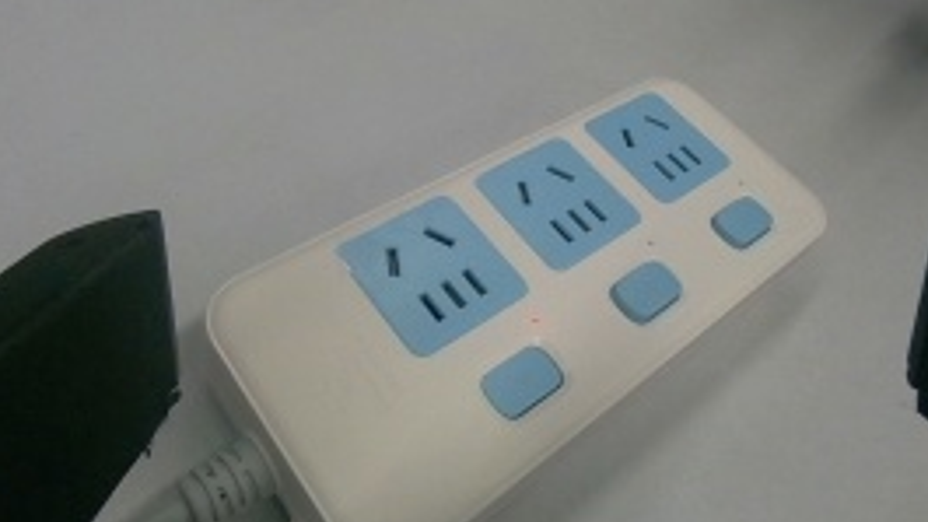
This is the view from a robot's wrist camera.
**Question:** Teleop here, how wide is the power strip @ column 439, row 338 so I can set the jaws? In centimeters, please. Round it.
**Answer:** 7 cm

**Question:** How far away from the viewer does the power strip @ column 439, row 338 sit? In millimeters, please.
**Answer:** 169 mm

